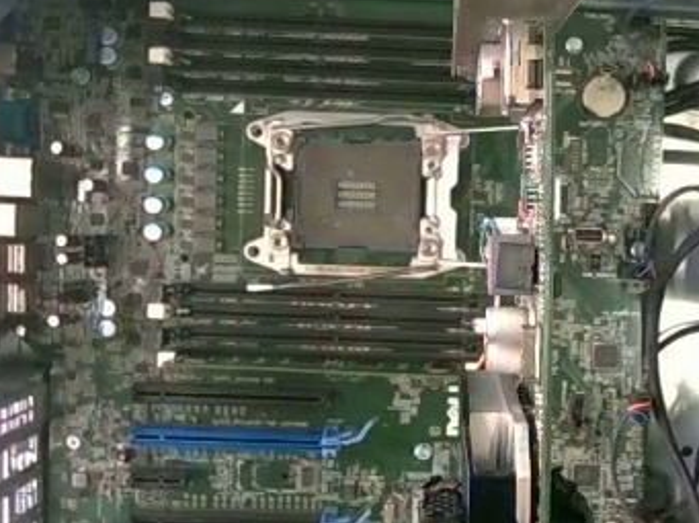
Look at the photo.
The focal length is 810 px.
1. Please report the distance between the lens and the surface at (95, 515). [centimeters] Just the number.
40
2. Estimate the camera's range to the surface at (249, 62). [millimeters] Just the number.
383
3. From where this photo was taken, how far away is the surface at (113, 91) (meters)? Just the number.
0.39
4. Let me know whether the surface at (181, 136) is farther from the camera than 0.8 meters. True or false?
False
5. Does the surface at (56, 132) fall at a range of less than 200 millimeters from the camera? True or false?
False
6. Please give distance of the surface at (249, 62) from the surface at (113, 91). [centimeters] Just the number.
6
